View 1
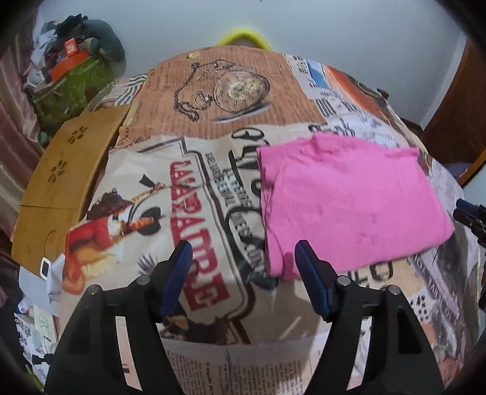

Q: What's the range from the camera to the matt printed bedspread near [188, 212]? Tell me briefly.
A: Close to 0.197m.
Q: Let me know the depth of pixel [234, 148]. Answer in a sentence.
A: That's 0.291m.
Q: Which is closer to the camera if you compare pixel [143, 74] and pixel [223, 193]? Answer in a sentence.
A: Pixel [223, 193] is closer.
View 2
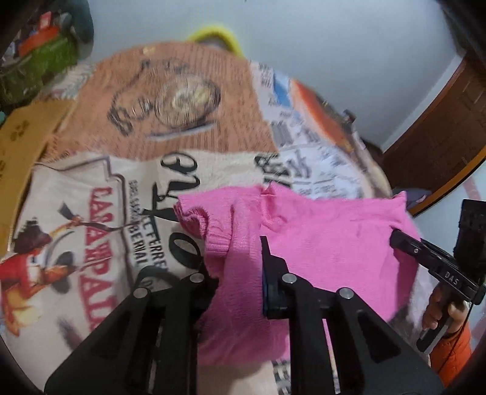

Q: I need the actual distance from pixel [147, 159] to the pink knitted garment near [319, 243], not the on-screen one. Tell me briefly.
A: Straight line: 0.263m.
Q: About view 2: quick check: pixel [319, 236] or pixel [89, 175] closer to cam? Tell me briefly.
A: Should be pixel [319, 236].
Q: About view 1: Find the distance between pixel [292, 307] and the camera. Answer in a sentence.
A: Pixel [292, 307] sits about 0.135m away.
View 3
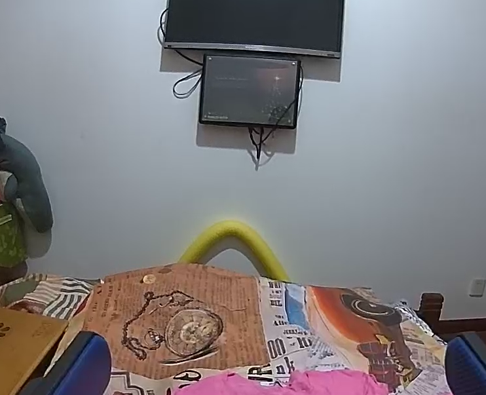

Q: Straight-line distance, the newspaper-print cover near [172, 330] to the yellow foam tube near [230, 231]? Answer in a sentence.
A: I get 0.909m.
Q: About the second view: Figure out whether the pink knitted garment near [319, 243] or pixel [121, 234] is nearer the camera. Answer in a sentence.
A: The nearer one is the pink knitted garment near [319, 243].
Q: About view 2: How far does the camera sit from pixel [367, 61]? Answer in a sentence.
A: I'd say 0.922m.
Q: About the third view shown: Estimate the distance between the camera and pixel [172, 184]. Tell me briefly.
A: Approximately 1.718m.
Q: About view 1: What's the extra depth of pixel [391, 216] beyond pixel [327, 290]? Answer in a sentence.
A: I'd say 0.094m.
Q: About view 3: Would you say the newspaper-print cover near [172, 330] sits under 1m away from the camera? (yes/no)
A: Yes.
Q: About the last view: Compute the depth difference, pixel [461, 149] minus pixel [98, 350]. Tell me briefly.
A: Just about 1.565m.
